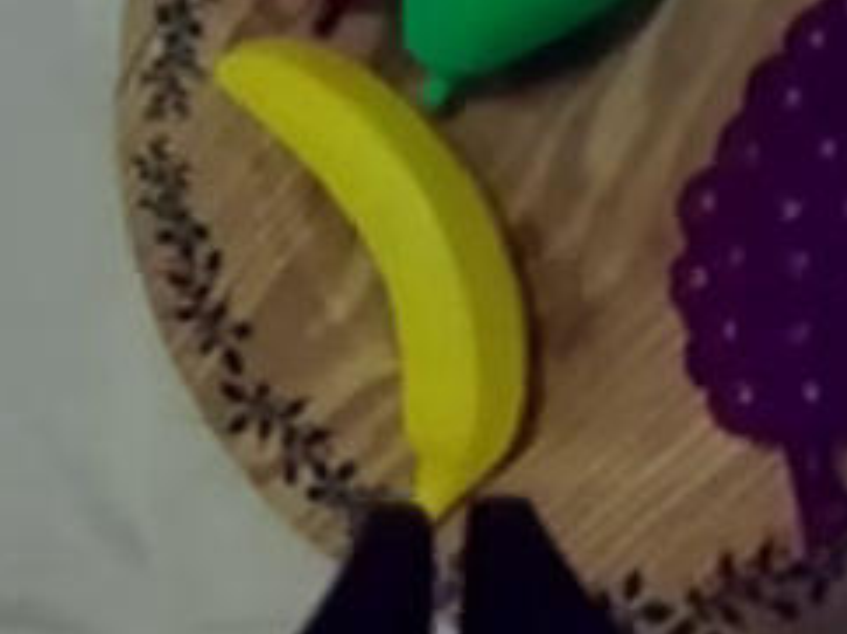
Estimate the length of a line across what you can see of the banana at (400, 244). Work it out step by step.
Actual size: about 13.4 cm
Edge pixels: (305, 43), (503, 461)
Size in the image = sqrt((503 - 305)^2 + (461 - 43)^2) = 463 px
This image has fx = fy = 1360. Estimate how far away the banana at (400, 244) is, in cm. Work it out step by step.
Distance from the camera = focal length * actual size / size in the image = 1360 * 13.4 / 463 = 39.4 cm
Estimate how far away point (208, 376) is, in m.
0.441
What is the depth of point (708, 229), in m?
0.319
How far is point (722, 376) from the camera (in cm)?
31.7
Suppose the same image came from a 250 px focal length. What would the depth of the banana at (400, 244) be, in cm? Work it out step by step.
Distance from the camera = focal length * actual size / size in the image = 250 * 13.4 / 463 = 7.2 cm
